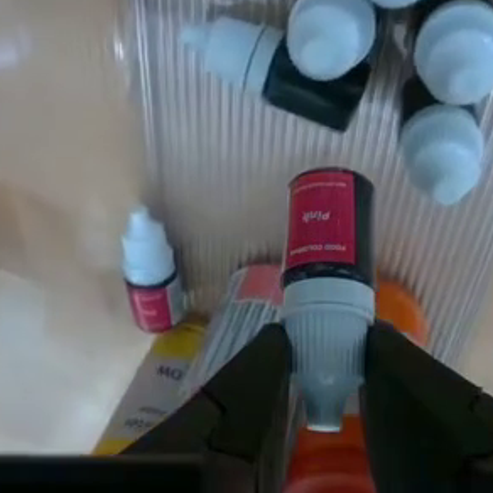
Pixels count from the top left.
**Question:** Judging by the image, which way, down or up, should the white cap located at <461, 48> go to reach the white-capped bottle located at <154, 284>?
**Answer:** down

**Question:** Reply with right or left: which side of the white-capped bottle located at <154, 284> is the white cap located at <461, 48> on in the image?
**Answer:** right

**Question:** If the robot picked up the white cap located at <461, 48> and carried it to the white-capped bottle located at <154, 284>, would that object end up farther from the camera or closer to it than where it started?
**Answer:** farther

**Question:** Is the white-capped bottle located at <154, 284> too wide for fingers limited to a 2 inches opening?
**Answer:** No.

